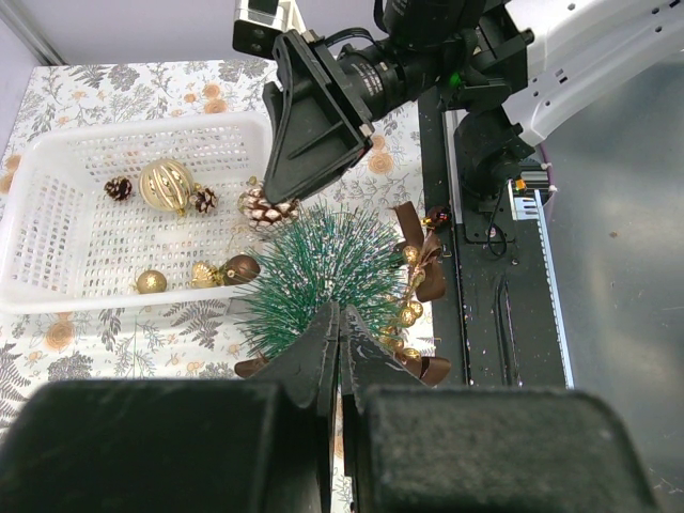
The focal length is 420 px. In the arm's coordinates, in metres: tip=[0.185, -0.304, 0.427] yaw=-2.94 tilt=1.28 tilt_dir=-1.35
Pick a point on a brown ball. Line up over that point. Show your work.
Brown ball: pixel (241, 269)
Where the gripper would land: (338, 314)
Gap right in the image ≈ -0.155 m
Gap up in the image ≈ 0.167 m
Image right, in the arm's axes = (cos(yaw), sin(yaw)) = (cos(-2.94), sin(-2.94)) = (-0.980, -0.200)
Image up, in the arm's axes = (-sin(yaw), cos(yaw)) = (0.200, -0.980)
Move = gap right × image right + gap up × image up = -0.155 × (-0.980, -0.200) + 0.167 × (0.200, -0.980) = (0.185, -0.133) m
Target = tip + move = (0.185, -0.304) + (0.185, -0.133) = (0.370, -0.437) m
Length of the move = √(0.185² + (-0.133)²) = 0.228 m
Already lined up (within 0.02 m)? 0.228 ≥ 0.02, so no
